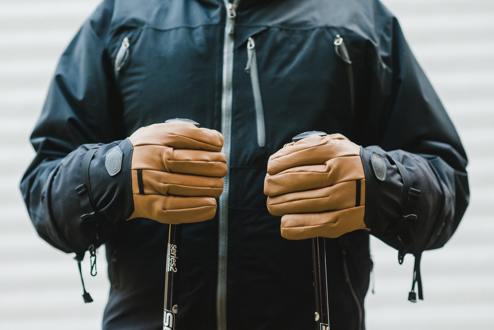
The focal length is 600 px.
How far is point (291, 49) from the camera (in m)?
0.79
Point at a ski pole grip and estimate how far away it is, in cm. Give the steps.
Pixel: (308, 135)
Endpoints: (291, 138), (325, 132)
Size in the image = √((325 − 291)² + (138 − 132)²) = 35 px
Physical size ≈ 3.9 cm
Distance = focal length × physical size ÷ size in the image = 600 × 3.9 ÷ 35 = 66.9 cm
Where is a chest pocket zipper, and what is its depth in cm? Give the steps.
Pixel: (256, 91)
Endpoints: (249, 37), (262, 145)
Size in the image = √((262 − 249)² + (145 − 37)²) = 109 px
Physical size ≈ 14.0 cm
Distance = focal length × physical size ÷ size in the image = 600 × 14.0 ÷ 109 = 77.1 cm
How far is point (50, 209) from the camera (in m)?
0.74
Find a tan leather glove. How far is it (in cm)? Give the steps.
Pixel: (316, 187)
Endpoints: (306, 238), (328, 135)
Size in the image = √((328 − 306)² + (238 − 135)²) = 105 px
Physical size ≈ 11.7 cm
Distance = focal length × physical size ÷ size in the image = 600 × 11.7 ÷ 105 = 66.9 cm
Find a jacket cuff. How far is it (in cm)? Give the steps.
Pixel: (381, 190)
Endpoints: (377, 146), (385, 231)
Size in the image = √((385 − 377)² + (231 − 146)²) = 85 px
Physical size ≈ 9.7 cm
Distance = focal length × physical size ÷ size in the image = 600 × 9.7 ÷ 85 = 68.5 cm
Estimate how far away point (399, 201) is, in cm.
70.2
